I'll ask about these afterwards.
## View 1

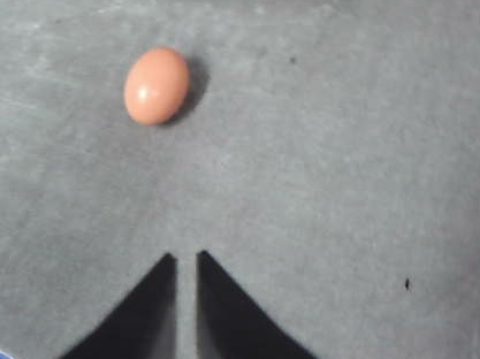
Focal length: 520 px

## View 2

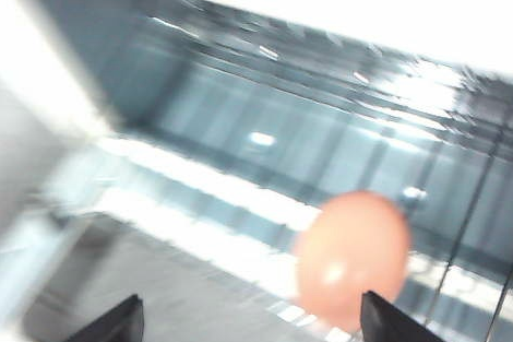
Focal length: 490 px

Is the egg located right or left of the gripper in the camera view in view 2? right
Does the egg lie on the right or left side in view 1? left
